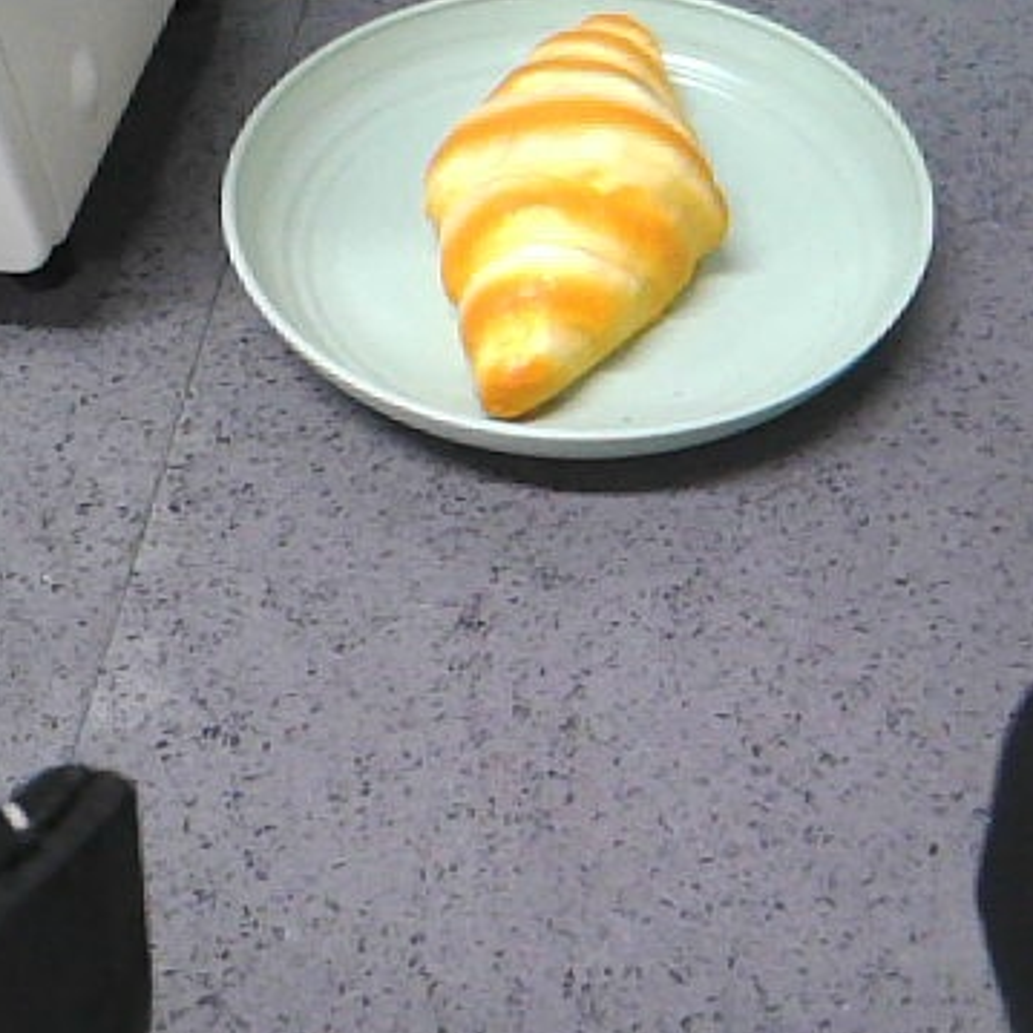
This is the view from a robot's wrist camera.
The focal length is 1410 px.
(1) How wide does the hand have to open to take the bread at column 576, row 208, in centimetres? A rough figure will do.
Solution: about 8 centimetres
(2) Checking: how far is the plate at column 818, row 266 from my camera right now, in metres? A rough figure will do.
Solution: about 0.41 metres
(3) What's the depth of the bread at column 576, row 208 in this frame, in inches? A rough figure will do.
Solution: about 14 inches
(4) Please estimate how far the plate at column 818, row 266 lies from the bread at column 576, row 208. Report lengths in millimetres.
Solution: about 82 millimetres
